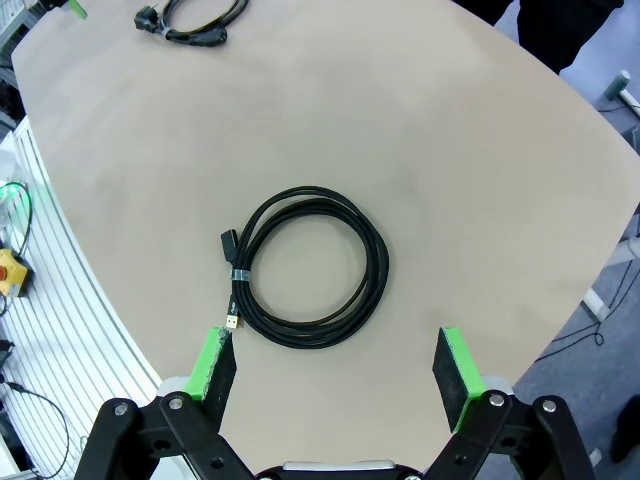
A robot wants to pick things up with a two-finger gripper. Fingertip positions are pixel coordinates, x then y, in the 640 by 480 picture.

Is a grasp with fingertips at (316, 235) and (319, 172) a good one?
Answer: Yes

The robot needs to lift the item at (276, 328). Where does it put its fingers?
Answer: [[218, 282], [272, 280]]

